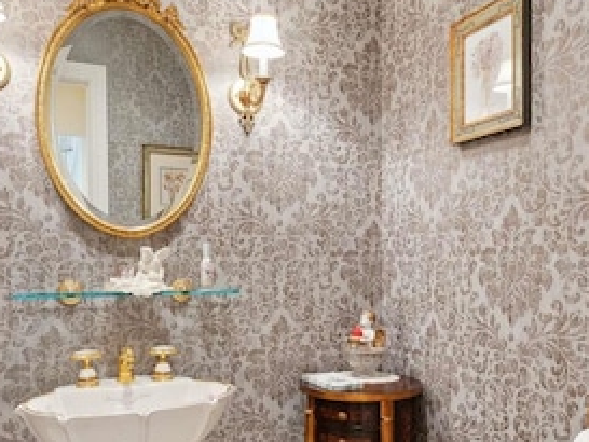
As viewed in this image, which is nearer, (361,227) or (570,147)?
(570,147)

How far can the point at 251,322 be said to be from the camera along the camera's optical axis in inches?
92.6

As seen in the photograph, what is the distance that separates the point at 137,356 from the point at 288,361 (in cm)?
56

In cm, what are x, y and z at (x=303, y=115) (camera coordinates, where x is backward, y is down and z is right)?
(-250, -39, 3)

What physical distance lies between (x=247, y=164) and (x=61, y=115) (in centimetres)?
65

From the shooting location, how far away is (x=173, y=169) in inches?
90.3

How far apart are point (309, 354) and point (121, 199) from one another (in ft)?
2.94

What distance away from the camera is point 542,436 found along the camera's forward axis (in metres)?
1.71

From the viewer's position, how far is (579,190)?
1632 millimetres

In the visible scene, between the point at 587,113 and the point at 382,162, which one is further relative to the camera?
the point at 382,162

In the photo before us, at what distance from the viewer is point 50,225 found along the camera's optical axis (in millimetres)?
2122

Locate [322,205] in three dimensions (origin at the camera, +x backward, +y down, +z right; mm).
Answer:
(-2503, -49, 109)

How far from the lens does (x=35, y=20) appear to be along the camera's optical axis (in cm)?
217

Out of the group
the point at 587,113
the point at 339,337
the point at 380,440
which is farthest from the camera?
the point at 339,337

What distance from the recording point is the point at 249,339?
2.35m

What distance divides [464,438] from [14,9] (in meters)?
2.00

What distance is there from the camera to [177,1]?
237cm

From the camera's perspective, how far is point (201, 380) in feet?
7.37

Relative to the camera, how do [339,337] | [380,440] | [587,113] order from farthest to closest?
[339,337] → [380,440] → [587,113]

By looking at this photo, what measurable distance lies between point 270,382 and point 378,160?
0.98 meters

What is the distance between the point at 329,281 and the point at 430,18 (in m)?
1.01

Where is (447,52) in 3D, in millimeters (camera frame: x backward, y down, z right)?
(-2207, -549, 510)
